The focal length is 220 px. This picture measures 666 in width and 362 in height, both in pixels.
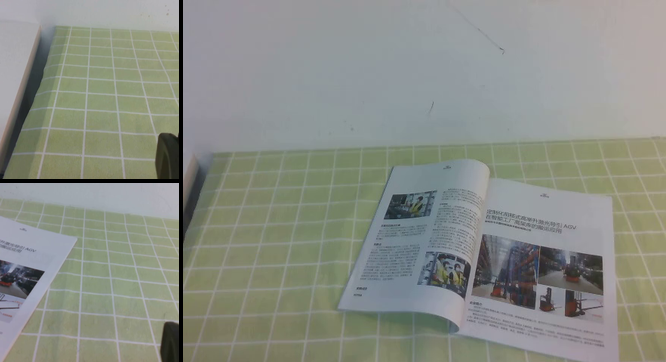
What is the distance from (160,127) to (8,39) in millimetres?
374

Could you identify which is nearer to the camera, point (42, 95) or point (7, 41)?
point (42, 95)

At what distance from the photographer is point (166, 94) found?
381 millimetres

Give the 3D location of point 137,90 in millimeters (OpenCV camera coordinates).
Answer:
(82, 2, 384)

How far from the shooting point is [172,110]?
1.145 feet

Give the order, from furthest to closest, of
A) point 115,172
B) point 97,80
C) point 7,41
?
1. point 7,41
2. point 97,80
3. point 115,172

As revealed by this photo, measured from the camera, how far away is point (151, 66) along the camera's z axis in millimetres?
445

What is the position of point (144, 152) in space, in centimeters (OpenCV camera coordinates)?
(7.0, 8.1, 28.7)

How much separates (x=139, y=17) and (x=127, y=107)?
0.956ft

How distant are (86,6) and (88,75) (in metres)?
0.213

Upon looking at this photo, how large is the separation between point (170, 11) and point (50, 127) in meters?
0.410

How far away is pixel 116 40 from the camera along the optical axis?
522mm

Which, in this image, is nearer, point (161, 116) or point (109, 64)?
point (161, 116)

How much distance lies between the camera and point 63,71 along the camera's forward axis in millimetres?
419

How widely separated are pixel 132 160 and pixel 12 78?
24.7 centimetres

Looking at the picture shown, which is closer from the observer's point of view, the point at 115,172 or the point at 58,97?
the point at 115,172

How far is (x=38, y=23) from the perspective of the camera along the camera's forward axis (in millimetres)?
569

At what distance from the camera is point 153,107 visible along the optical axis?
13.91 inches

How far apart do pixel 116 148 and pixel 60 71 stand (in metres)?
0.190

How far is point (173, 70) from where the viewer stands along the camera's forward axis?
0.437 m

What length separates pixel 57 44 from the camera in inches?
19.58

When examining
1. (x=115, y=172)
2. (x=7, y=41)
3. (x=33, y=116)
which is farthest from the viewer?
(x=7, y=41)

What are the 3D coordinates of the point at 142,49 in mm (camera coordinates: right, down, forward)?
(116, -87, 495)
